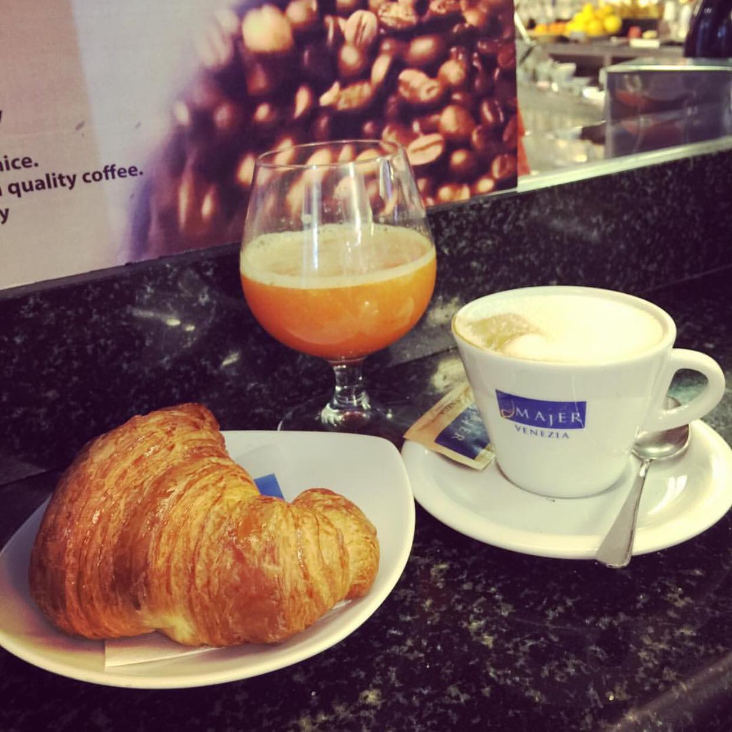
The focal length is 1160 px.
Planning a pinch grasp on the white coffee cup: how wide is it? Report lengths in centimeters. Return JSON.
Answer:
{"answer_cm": 8.8}
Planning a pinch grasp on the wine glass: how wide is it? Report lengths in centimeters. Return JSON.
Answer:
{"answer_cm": 9.1}
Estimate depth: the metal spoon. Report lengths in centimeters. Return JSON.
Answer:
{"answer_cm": 46.9}
